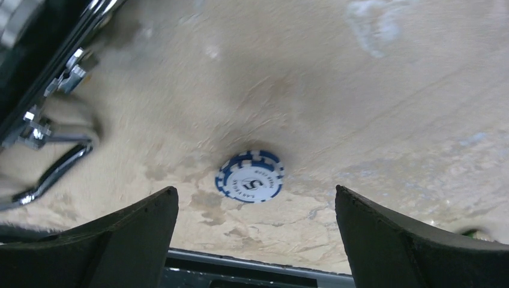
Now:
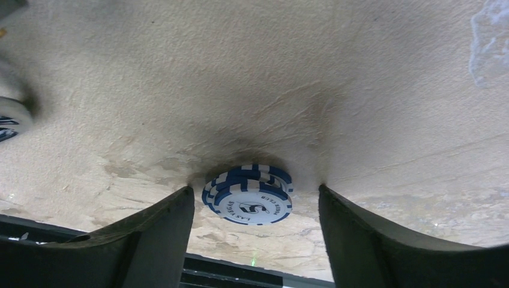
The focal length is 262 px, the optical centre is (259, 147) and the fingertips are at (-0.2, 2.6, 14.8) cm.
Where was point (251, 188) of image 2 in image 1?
[244, 164]
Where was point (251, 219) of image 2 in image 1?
[255, 196]
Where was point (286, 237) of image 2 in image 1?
[299, 223]
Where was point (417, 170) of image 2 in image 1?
[374, 133]
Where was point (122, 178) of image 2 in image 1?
[158, 181]
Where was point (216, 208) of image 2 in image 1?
[226, 188]
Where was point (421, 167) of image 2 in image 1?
[376, 129]
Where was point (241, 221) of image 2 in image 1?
[248, 200]
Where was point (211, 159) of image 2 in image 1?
[216, 152]
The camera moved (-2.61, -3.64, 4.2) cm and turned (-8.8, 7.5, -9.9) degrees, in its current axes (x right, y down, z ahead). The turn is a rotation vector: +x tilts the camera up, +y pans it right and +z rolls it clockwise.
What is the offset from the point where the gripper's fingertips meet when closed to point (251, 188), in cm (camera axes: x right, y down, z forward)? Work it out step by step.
Match in image 1: (244, 164)
Lens distortion: small
Without the rotation = (244, 164) rotated by (8.8, -7.5, 9.9) degrees = (210, 118)
Parallax in y = 118 − 188 = -70 px
Pixels from centre = 118 − 147 = -29 px
Depth = (focal length × move down − pixels from centre × move ahead) ÷ parallax = (262 × (-3.64) − (-29) × 4.2) ÷ (-70) = (-953.68 − (-121.8)) ÷ (-70) = -831.88 ÷ (-70) = 11.9 cm
Right of the camera = (x − centre x) × depth ÷ focal length = (251 − 259) × 11.9 ÷ 262 = -0.4 cm
Down from the camera = (y − centre y) × depth ÷ focal length = (188 − 147) × 11.9 ÷ 262 = 1.9 cm
From the fingertips = (right, down, depth) − fingertips = (-0.4, 1.9, 11.9) − (-0.2, 2.6, 14.8) = (-0.2, -0.7, -2.9) cm
Between the fingers? no
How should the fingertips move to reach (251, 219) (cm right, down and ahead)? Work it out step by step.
Match in image 1: (255, 196)
Lens distortion: small
Without the rotation = (255, 196) rotated by (8.8, -7.5, 9.9) degrees = (216, 151)
Parallax in y = 151 − 219 = -68 px
Pixels from centre = 151 − 147 = 4 px
Depth = (focal length × move down − pixels from centre × move ahead) ÷ parallax = (262 × (-3.64) − 4 × 4.2) ÷ (-68) = (-953.68 − 16.8) ÷ (-68) = -970.48 ÷ (-68) = 14.3 cm
Right of the camera = (x − centre x) × depth ÷ focal length = (251 − 259) × 14.3 ÷ 262 = -0.4 cm
Down from the camera = (y − centre y) × depth ÷ focal length = (219 − 147) × 14.3 ÷ 262 = 3.9 cm
From the fingertips = (right, down, depth) − fingertips = (-0.4, 3.9, 14.3) − (-0.2, 2.6, 14.8) = (-0.2, 1.3, -0.5) cm
Between the fingers? yes
